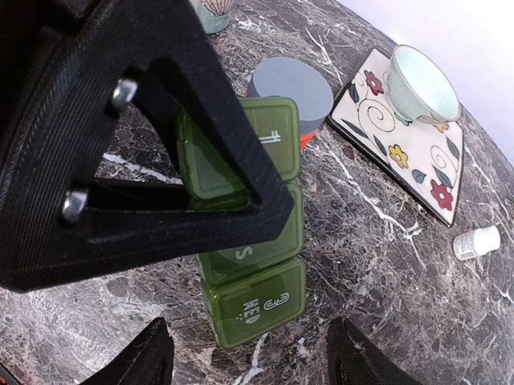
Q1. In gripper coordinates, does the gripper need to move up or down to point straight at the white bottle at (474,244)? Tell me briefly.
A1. It's down.

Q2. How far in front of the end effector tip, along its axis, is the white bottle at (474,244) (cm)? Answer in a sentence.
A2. The along-axis distance from the fingertips to the white bottle at (474,244) works out to 13.7cm.

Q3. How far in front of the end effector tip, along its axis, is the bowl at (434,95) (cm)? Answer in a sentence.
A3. The along-axis distance from the fingertips to the bowl at (434,95) works out to 27.1cm.

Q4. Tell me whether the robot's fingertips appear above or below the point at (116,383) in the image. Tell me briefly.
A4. The robot's fingertips appear above the point at (116,383) in the image.

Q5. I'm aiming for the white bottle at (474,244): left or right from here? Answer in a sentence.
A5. To center on the white bottle at (474,244), the arm must translate right.

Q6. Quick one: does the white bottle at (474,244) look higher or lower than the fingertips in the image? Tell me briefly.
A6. The white bottle at (474,244) is higher in the image.

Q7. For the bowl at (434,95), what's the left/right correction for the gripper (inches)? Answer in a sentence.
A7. To line the gripper up with the bowl at (434,95), it needs to move 10.0in right.

